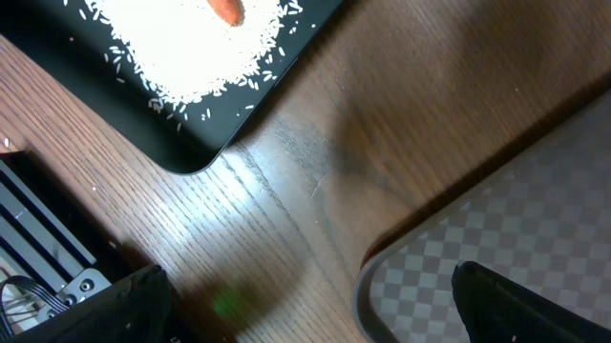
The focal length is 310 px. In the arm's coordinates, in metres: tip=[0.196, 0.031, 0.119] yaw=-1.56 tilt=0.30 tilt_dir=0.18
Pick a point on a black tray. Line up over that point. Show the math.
Black tray: at (64, 41)
Where the gripper would land: (316, 189)
Offset right in the image ~ -0.180 m
Offset up in the image ~ 0.104 m
Image right, in the arm's axes = (cos(yaw), sin(yaw)) = (cos(-1.56), sin(-1.56)) = (0.011, -1.000)
Image up, in the arm's axes = (-sin(yaw), cos(yaw)) = (1.000, 0.011)
Move = offset right * image right + offset up * image up = -0.180 * (0.011, -1.000) + 0.104 * (1.000, 0.011) = (0.102, 0.181) m
Goal = tip + move = (0.196, 0.031) + (0.102, 0.181) = (0.298, 0.212) m
Distance to move = sqrt(0.102**2 + 0.181**2) = 0.208 m
Lined up before moving (within 0.02 m)? 0.208 >= 0.02, so no
